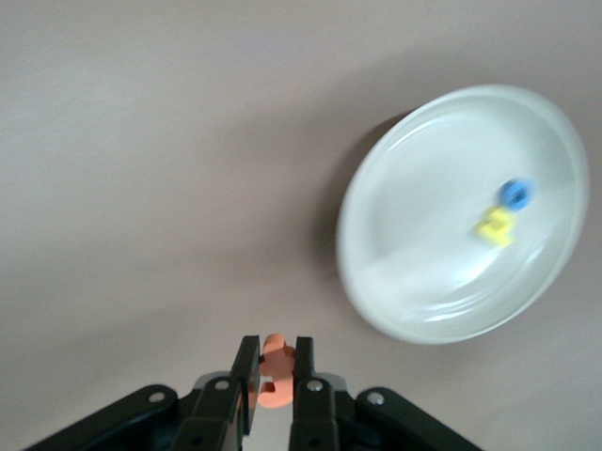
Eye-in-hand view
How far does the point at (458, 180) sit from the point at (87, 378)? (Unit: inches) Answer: 13.1 in
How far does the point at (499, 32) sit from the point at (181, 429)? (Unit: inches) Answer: 12.0 in
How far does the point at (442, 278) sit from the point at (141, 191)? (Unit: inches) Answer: 9.7 in
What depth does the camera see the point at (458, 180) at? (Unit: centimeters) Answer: Close to 28.3 cm.
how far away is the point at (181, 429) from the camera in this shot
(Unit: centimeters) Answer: Depth: 9.1 cm.
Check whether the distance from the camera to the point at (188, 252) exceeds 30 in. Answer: Nope
